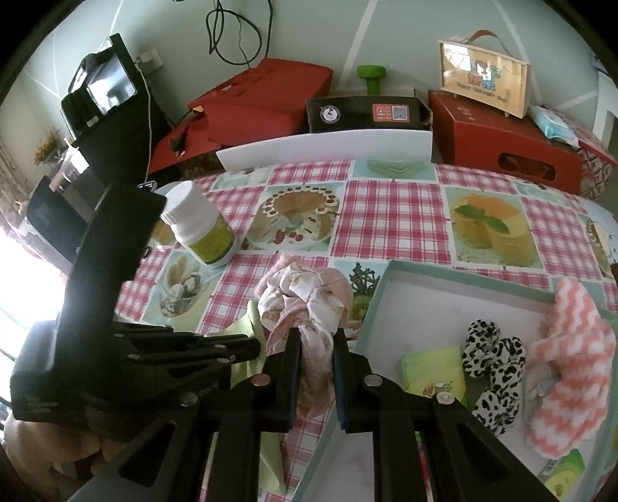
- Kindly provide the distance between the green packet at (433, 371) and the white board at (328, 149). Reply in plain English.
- Roughly 35.4 centimeters.
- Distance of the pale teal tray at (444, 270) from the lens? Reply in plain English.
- I'd say 17.4 centimeters.
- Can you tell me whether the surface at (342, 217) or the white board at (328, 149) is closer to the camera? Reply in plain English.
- That's the surface at (342, 217).
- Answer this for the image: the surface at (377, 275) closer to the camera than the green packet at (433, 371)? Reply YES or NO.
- NO.
